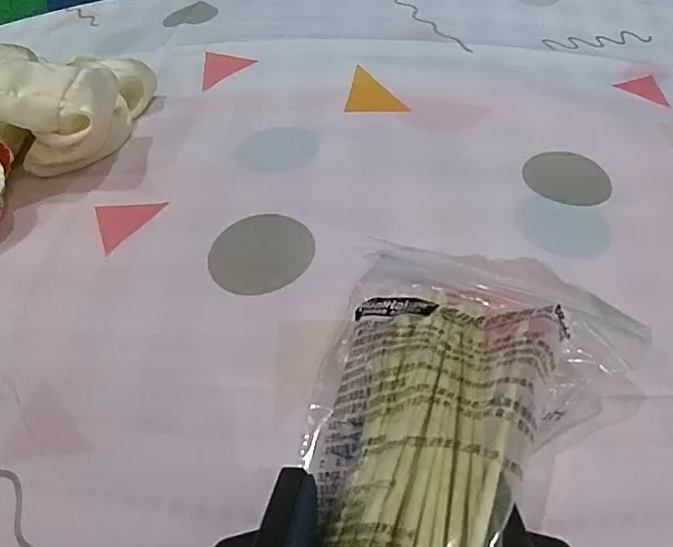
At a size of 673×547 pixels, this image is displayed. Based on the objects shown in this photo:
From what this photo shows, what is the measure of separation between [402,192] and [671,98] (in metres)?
0.14

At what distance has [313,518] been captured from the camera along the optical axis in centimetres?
10.1

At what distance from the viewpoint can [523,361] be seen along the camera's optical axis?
11.4 cm

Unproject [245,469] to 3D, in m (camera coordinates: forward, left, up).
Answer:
(0.130, 0.021, -0.043)

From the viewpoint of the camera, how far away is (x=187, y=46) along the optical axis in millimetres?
285

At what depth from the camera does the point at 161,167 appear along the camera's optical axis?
215 mm

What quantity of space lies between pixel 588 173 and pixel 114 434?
16.9 centimetres

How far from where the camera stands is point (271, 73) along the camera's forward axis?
10.19 inches

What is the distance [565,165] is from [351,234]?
0.266 feet

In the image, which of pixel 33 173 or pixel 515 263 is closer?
pixel 515 263

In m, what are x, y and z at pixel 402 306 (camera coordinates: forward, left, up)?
(0.134, -0.014, -0.007)

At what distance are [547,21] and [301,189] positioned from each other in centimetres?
18.5

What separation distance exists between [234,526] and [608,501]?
81 mm

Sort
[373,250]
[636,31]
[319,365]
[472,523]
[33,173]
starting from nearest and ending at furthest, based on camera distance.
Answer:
[472,523] < [319,365] < [373,250] < [33,173] < [636,31]

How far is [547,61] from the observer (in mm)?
258

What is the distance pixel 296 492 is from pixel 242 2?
29.4cm

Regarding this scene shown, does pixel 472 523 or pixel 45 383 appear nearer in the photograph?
pixel 472 523

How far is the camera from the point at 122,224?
19.4cm

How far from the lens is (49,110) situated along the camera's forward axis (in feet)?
0.60

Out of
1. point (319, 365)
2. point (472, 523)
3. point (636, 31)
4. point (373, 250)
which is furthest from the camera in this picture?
point (636, 31)

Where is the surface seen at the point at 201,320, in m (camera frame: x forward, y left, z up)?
(0.162, 0.036, -0.012)

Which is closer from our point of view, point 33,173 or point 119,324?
point 119,324

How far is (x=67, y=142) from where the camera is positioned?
19.5cm
